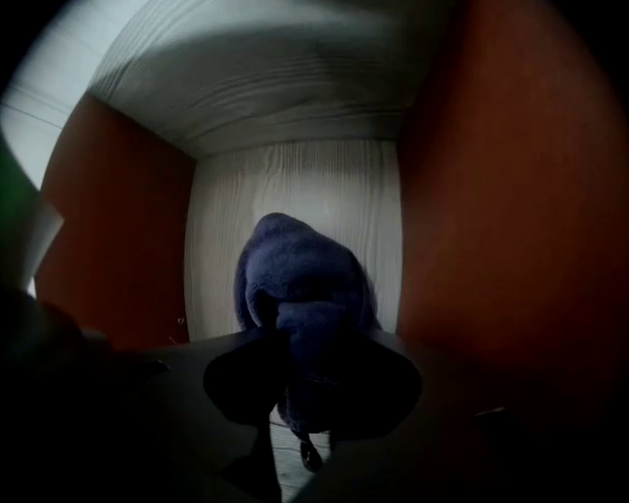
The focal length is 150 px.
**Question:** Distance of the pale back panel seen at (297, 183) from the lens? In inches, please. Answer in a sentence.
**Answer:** Seen from the camera, the pale back panel seen at (297, 183) lies at a depth of 4.6 inches.

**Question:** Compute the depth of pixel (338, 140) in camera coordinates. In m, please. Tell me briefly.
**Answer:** Pixel (338, 140) has a depth from the camera of 0.112 meters.

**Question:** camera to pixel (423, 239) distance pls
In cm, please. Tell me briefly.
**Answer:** The range from the camera to pixel (423, 239) is 7.9 centimeters.

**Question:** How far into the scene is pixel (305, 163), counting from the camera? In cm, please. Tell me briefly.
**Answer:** The camera is separated from pixel (305, 163) by 11.6 centimeters.

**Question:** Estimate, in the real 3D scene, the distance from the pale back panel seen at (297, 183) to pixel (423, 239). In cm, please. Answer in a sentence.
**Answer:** The segment joining the pale back panel seen at (297, 183) and pixel (423, 239) has a length of 9.9 centimeters.

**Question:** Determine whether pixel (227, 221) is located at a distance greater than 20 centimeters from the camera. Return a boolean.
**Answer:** false

